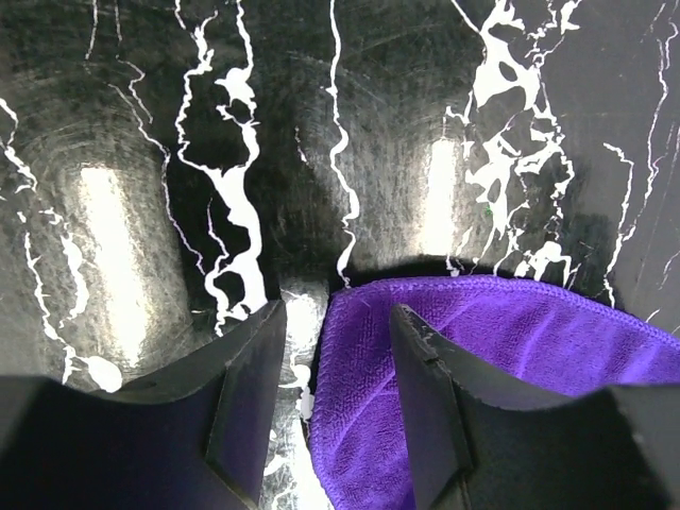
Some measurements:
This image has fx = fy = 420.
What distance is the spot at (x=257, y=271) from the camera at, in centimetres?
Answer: about 14.4 cm
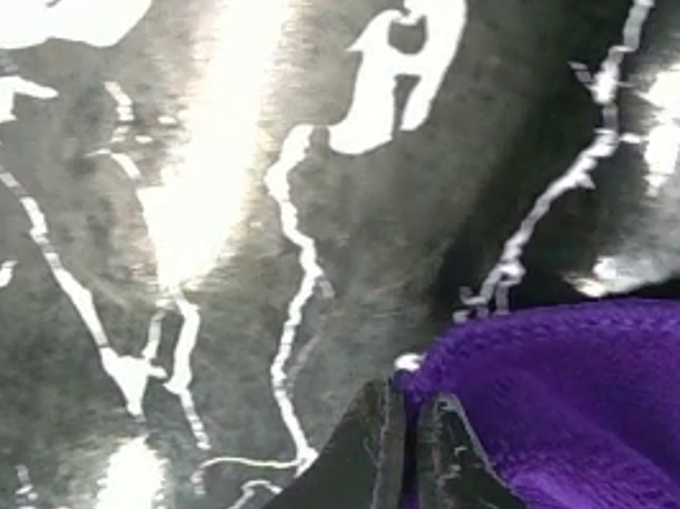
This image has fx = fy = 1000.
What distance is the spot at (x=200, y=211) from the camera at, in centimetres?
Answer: about 16.7 cm
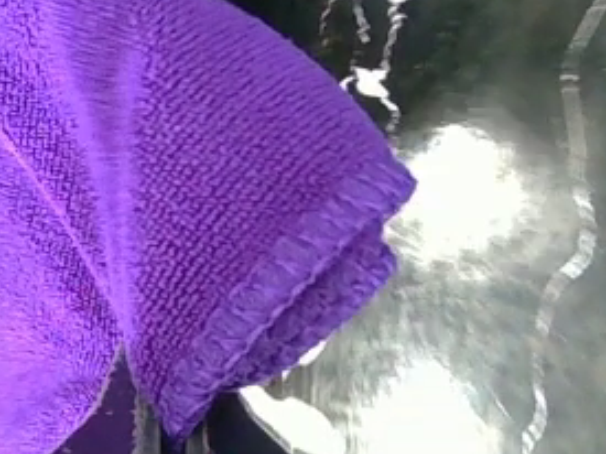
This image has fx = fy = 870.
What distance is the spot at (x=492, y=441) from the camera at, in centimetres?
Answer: about 19.7 cm
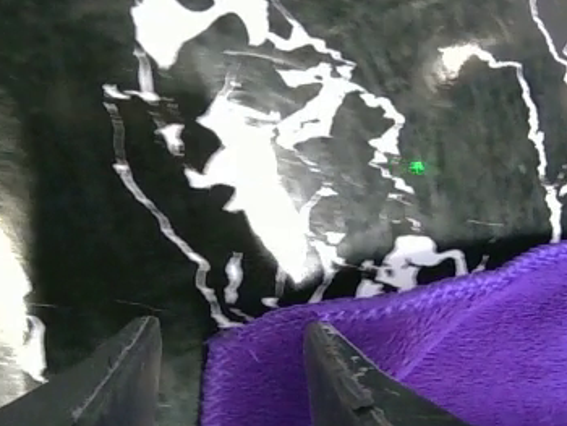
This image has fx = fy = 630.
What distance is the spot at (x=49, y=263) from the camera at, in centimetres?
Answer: about 13.9 cm
